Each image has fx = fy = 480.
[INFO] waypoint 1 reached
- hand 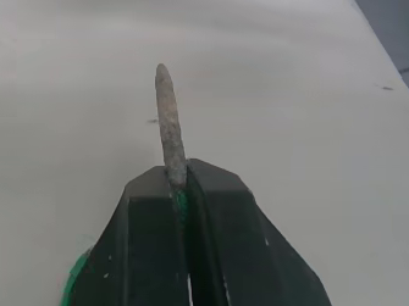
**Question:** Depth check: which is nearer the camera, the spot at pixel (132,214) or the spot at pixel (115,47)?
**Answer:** the spot at pixel (132,214)

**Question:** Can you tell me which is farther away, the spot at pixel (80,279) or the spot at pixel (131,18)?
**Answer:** the spot at pixel (131,18)

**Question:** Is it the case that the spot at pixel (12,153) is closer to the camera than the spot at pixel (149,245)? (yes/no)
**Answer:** no

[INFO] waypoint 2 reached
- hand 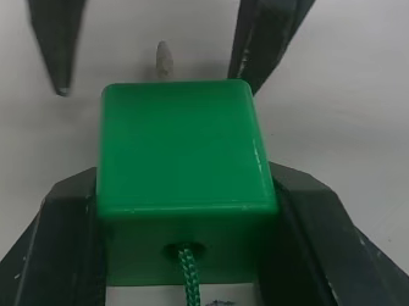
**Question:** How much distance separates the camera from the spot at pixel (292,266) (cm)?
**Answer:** 7.2 cm

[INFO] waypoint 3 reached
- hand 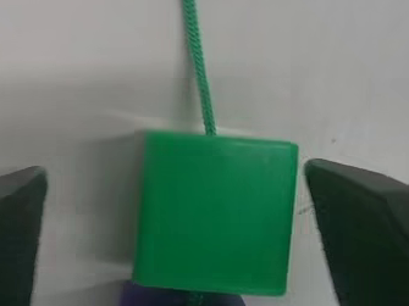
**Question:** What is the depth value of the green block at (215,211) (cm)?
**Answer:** 9.4 cm

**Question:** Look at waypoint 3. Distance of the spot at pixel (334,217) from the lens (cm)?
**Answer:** 9.1 cm

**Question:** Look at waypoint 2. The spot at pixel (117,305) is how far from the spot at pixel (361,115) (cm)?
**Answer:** 7.5 cm

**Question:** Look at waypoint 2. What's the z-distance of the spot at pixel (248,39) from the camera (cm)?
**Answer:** 10.0 cm

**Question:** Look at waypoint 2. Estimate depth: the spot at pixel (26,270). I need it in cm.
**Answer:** 6.3 cm

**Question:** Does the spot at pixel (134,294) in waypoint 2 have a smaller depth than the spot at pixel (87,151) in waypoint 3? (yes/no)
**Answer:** yes

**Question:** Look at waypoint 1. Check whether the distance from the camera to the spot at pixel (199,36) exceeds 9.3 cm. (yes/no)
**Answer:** yes

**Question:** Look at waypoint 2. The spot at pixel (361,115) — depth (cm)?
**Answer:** 12.5 cm

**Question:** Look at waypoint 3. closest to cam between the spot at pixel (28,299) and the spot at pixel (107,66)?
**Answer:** the spot at pixel (28,299)

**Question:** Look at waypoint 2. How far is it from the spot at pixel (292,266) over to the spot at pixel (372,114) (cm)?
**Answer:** 6.6 cm

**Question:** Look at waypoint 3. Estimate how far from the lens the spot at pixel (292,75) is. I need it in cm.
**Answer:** 13.0 cm

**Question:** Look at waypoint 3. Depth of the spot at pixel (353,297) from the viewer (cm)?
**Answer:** 8.7 cm

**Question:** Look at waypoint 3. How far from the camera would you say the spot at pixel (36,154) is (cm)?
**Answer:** 12.0 cm

